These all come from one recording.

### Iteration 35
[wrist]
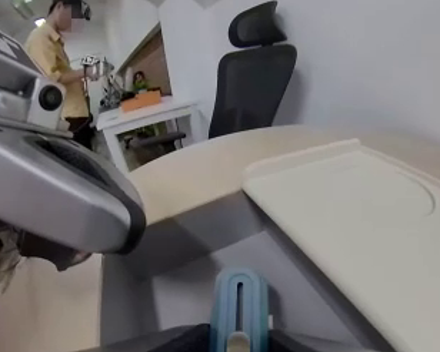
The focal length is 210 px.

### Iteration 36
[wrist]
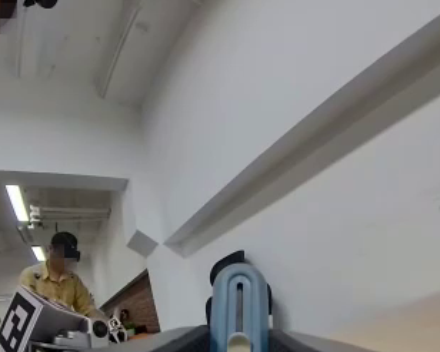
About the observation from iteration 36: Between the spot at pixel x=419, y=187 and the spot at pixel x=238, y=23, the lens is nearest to the spot at pixel x=419, y=187.
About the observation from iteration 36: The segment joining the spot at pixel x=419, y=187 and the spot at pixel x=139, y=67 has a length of 223.8 cm.
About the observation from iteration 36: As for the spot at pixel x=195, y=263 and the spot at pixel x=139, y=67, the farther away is the spot at pixel x=139, y=67.
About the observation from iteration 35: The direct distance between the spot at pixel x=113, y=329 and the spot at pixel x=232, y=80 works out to 107.2 cm.
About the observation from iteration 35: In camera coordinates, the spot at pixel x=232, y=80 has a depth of 101.8 cm.
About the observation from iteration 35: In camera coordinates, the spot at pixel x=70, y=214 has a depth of 8.5 cm.
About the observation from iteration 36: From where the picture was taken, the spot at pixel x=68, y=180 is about 155.5 cm away.
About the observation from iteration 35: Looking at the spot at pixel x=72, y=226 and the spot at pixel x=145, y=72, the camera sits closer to the spot at pixel x=72, y=226.
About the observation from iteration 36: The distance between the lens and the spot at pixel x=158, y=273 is 152.1 cm.
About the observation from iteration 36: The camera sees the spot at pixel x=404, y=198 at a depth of 57.4 cm.
